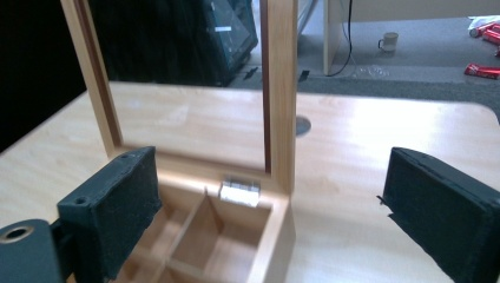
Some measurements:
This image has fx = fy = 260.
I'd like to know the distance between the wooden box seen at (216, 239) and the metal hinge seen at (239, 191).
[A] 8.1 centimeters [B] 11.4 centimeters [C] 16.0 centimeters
[A]
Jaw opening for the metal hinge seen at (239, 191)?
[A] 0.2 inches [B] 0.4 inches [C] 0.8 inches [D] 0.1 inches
[C]
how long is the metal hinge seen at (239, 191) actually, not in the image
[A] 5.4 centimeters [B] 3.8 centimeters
[B]
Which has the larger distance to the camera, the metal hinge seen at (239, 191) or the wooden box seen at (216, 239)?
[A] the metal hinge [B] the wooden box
[B]
